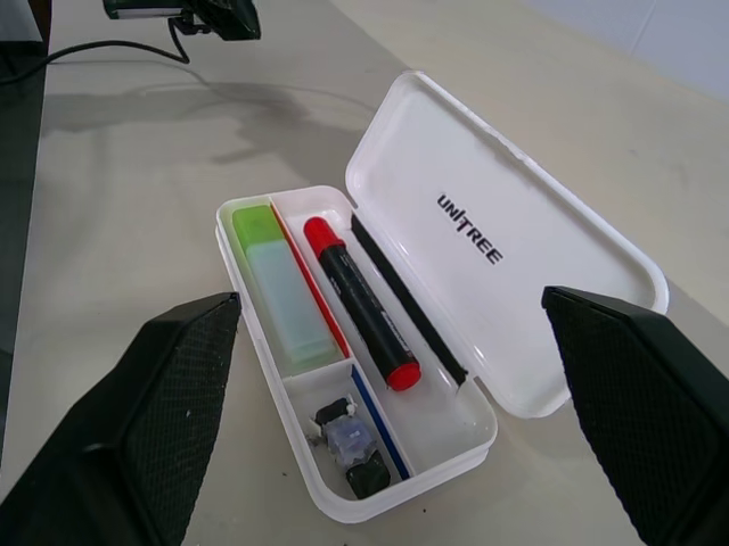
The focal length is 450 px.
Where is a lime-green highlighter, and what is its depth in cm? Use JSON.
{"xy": [308, 341], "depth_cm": 23.9}
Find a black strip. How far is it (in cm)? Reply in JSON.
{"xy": [418, 317], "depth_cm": 25.7}
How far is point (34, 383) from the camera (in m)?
0.209
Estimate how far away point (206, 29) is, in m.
0.347
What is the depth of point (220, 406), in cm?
8.8
